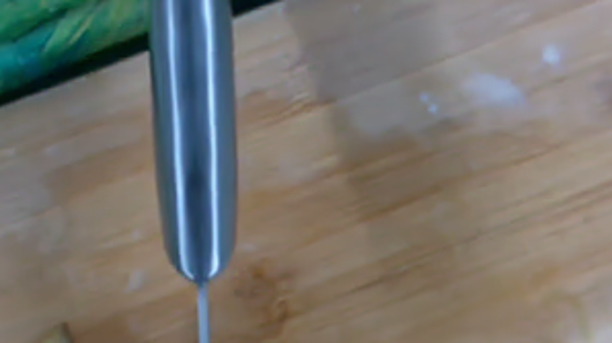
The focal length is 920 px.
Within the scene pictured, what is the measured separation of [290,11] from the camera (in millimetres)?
260

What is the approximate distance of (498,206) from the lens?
10.31 inches

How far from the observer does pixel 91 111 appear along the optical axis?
254 mm

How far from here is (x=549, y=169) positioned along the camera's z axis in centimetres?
26.3

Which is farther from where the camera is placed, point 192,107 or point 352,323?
point 352,323

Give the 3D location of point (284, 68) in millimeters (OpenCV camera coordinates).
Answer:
(-3, -38, 260)

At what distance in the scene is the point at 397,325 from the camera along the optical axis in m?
0.258

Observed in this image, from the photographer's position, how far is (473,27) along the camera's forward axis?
0.264 metres

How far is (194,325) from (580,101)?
0.156 metres

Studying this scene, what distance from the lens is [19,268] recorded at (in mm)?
250

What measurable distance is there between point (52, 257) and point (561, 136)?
181 mm

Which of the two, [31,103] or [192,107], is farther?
[31,103]

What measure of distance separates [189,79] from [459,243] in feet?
0.479

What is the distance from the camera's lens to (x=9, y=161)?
251mm

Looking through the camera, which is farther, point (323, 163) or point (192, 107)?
point (323, 163)

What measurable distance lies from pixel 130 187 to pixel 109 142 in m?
0.017

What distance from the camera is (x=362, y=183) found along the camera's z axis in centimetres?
25.9

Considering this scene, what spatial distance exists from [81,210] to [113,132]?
29 mm

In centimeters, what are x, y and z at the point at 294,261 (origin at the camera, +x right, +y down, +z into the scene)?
(0.0, 3.0, 25.7)

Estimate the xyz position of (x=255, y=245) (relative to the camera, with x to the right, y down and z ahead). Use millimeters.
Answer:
(-13, 24, 256)
